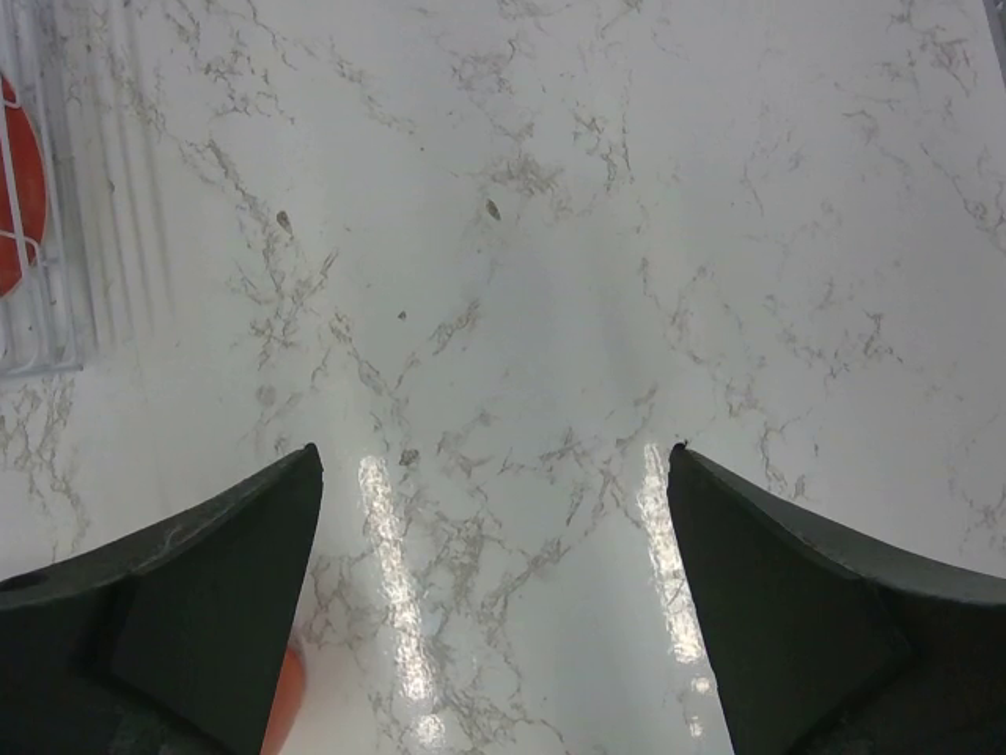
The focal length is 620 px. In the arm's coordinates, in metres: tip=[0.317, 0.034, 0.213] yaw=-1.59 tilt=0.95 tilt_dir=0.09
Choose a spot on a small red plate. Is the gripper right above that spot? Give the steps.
Small red plate: at (29, 173)
Going straight down, the gripper lands at: (551, 441)
Offset right in the image ≈ -0.318 m
Offset up in the image ≈ 0.167 m
Image right, in the arm's axes = (cos(yaw), sin(yaw)) = (cos(-1.59), sin(-1.59)) = (-0.019, -1.000)
Image up, in the arm's axes = (-sin(yaw), cos(yaw)) = (1.000, -0.019)
Move = offset right × image right + offset up × image up = -0.318 × (-0.019, -1.000) + 0.167 × (1.000, -0.019) = (0.173, 0.315) m
Goal = tip + move = (0.317, 0.034) + (0.173, 0.315) = (0.490, 0.349) m
Distance to move = √(0.173² + 0.315²) = 0.359 m
Lined up (within 0.02 m)? 0.359 ≥ 0.02, so no
